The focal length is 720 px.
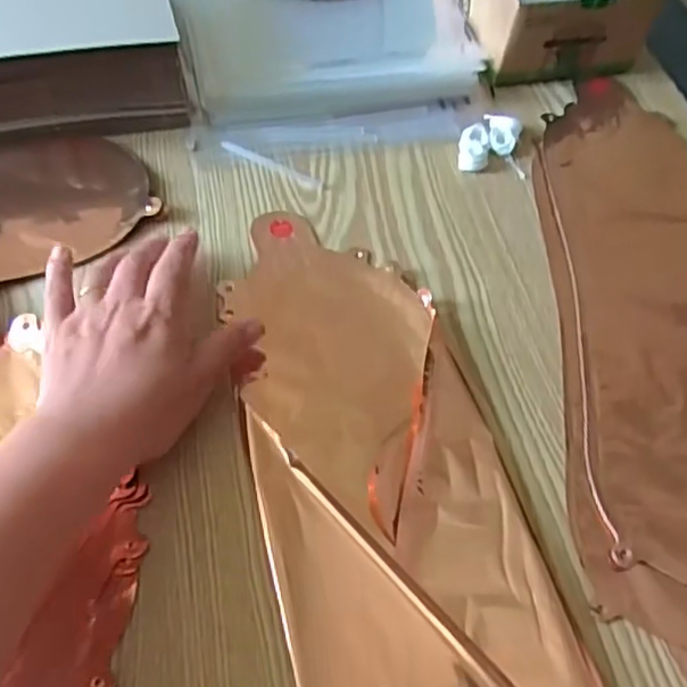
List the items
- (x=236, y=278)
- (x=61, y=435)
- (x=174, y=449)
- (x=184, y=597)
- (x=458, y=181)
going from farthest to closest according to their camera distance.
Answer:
(x=458, y=181) > (x=236, y=278) > (x=174, y=449) > (x=184, y=597) > (x=61, y=435)

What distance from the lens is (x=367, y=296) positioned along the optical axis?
0.453m

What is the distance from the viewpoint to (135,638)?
1.093 feet

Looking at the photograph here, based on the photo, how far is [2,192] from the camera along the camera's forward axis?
0.480 meters

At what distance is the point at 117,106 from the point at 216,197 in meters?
0.101

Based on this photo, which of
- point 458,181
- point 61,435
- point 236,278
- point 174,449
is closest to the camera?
point 61,435

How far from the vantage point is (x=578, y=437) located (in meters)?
0.410

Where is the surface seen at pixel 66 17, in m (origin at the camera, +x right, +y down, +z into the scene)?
(-0.187, -0.221, 0.484)

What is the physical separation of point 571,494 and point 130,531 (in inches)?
9.18

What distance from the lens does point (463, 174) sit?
1.739 feet

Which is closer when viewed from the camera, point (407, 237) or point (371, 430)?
point (371, 430)

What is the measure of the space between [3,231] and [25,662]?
0.269 metres

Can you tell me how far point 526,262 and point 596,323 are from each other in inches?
2.44

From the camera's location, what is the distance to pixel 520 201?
0.515m

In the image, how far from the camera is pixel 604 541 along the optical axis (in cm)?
37.4

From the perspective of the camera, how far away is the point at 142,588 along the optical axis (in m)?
0.345

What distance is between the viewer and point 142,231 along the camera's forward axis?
1.526 feet

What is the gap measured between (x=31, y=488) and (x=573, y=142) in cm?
45.2

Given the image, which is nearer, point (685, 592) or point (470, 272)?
point (685, 592)

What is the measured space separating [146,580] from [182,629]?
0.098 feet

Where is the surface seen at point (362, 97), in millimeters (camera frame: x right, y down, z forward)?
(15, -196, 572)

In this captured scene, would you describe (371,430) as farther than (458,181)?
No

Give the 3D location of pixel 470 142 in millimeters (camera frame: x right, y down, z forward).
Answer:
(94, -149, 536)
